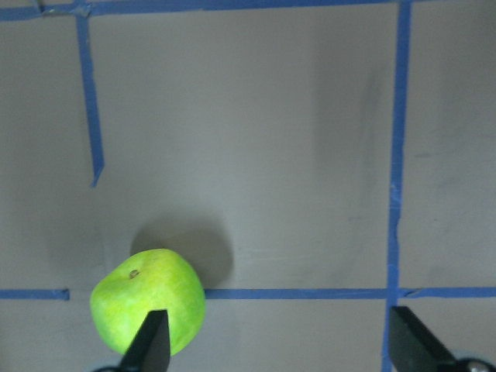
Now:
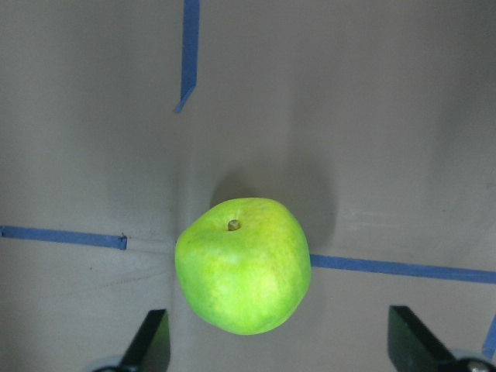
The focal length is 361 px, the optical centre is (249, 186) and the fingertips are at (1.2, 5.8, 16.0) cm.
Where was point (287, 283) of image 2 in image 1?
[171, 317]
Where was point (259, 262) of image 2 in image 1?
[143, 303]
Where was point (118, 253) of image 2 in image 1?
[64, 303]
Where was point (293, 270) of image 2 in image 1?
[175, 306]
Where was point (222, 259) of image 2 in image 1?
[116, 303]
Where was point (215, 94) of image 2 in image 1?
[120, 170]
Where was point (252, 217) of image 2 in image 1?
[145, 267]
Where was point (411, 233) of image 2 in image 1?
[298, 263]
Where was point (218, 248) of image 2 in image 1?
[115, 295]
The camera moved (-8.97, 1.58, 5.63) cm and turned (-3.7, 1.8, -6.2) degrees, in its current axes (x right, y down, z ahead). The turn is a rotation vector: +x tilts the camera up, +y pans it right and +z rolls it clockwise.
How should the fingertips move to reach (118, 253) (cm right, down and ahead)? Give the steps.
In image 1: (64, 303)
Lens distortion: small
Corrected for the turn = (64, 303) rotated by (3.7, -1.8, 6.2) degrees = (42, 258)
Parallax in x = 42 - 118 = -76 px
Pixels from centre = 42 - 249 = -207 px
Depth = (focal length * move right - pixels from centre * move ahead) / parallax = (361 * (-8.97) - (-207) * 5.63) / (-76) = (-3238.17 - (-1165.41)) / (-76) = -2072.76 / (-76) = 27.3 cm
Right of the camera = (x - centre x) * depth / focal length = (118 - 249) * 27.3 / 361 = -9.9 cm
Down from the camera = (y - centre y) * depth / focal length = (253 - 186) * 27.3 / 361 = 5.1 cm
From the fingertips = (right, down, depth) - fingertips = (-9.9, 5.1, 27.3) - (1.2, 5.8, 16.0) = (-11.1, -0.7, 11.3) cm
Would the fingertips close on that exact spot? no
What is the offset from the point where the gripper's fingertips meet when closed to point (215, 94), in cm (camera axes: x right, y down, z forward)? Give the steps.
In image 1: (120, 170)
Lens distortion: small
Corrected for the turn = (120, 170) rotated by (3.7, -1.8, 6.2) degrees = (110, 132)
Parallax in x = 110 - 215 = -105 px
Pixels from centre = 110 - 249 = -139 px
Depth = (focal length * move right - pixels from centre * move ahead) / parallax = (361 * (-8.97) - (-139) * 5.63) / (-105) = (-3238.17 - (-782.57)) / (-105) = -2455.6 / (-105) = 23.4 cm
Right of the camera = (x - centre x) * depth / focal length = (215 - 249) * 23.4 / 361 = -2.2 cm
Down from the camera = (y - centre y) * depth / focal length = (94 - 186) * 23.4 / 361 = -6.0 cm
From the fingertips = (right, down, depth) - fingertips = (-2.2, -6.0, 23.4) - (1.2, 5.8, 16.0) = (-3.4, -11.8, 7.4) cm
Would the fingertips close on that exact spot? no
